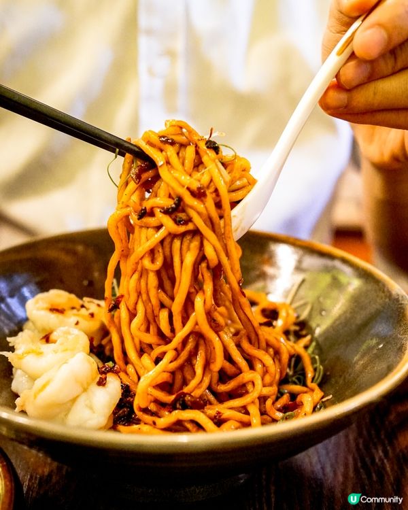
The actual distance between the cooked shrimp located at (45, 349) and the white ceramic spoon located at (291, 134) is close to 17.2 cm.
Looking at the cooked shrimp located at (45, 349) and point (309, 311), the one further back is point (309, 311).
The direct distance between point (187, 161) and point (134, 304) works out to 8.2 cm.
